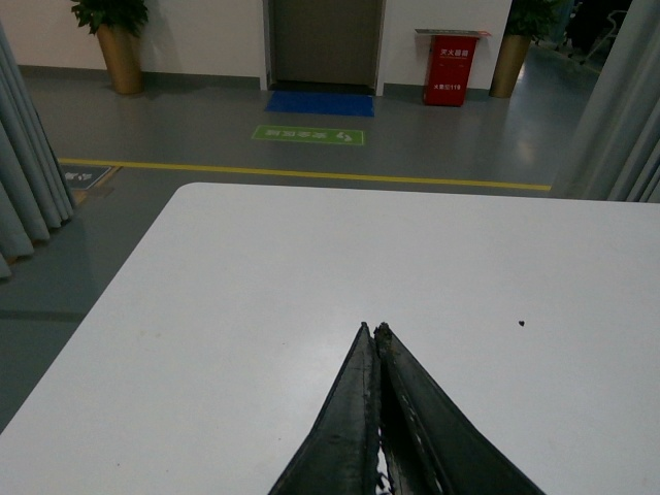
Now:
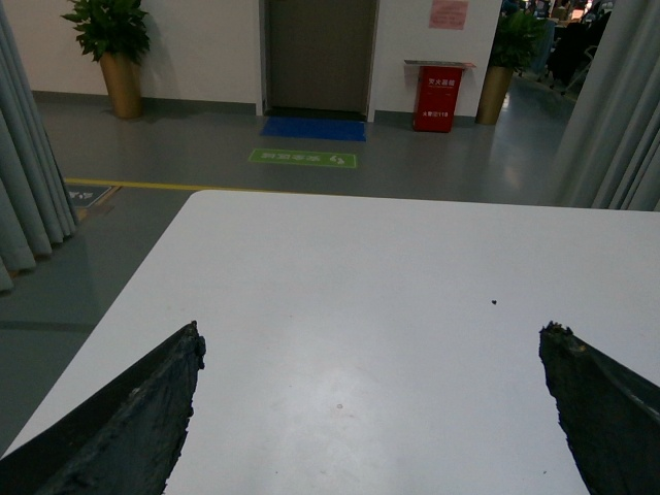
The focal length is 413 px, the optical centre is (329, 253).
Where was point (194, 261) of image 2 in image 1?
[178, 271]
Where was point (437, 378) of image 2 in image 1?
hidden
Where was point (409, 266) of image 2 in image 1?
[421, 276]
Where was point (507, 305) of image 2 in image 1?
[537, 327]
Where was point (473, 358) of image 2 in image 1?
[496, 399]
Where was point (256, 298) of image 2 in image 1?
[245, 319]
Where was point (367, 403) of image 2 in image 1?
hidden
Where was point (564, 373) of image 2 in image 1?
on the gripper
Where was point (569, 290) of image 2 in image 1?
[604, 306]
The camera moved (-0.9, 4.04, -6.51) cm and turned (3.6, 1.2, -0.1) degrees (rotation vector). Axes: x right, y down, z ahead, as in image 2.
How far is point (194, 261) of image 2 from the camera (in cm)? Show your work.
Match in image 1: (178, 271)
Lens distortion: small
Without the rotation = (178, 271) rotated by (-3.6, -1.2, 0.1) degrees = (167, 297)
Disparity in y = 297 - 261 = 36 px
Pixels from centre = 297 - 253 = 44 px
Depth = (focal length × move down - pixels from centre × move ahead) / disparity = (413 × 4.04 - 44 × (-6.51)) / 36 = (1668.52 - (-286.44)) / 36 = 1954.96 / 36 = 54.3 cm
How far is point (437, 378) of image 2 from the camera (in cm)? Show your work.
Match in image 1: hidden, so can't triangulate
Depth by eye ≈ 37.6 cm
